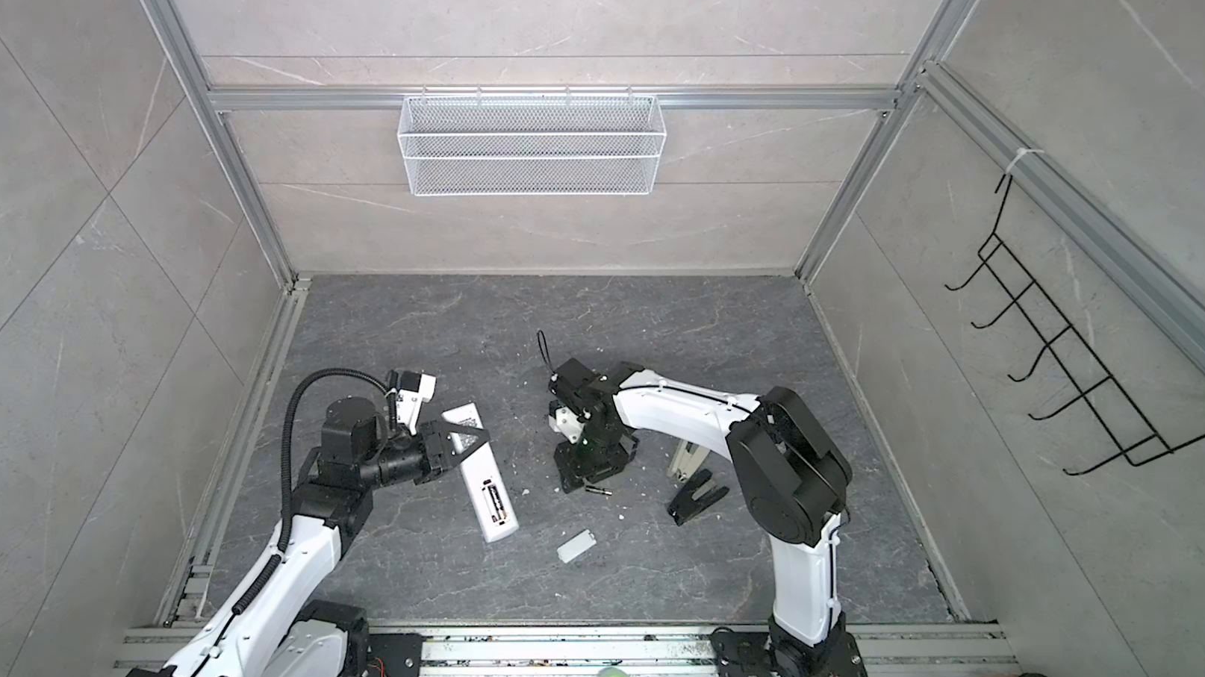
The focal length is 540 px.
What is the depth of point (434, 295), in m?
1.190
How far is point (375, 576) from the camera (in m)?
0.826
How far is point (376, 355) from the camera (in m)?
1.092
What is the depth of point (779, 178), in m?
1.081
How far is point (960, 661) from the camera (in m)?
0.764
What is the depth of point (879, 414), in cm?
105.1
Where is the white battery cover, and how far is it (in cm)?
(573, 547), 84.9 cm
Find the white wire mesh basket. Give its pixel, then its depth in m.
(440, 154), 0.952 m
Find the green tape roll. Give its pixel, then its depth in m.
(614, 673), 0.745 m
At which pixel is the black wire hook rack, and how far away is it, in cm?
(1097, 392), 64.2 cm
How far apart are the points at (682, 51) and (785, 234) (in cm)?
50.1
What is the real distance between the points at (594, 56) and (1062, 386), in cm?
79.6
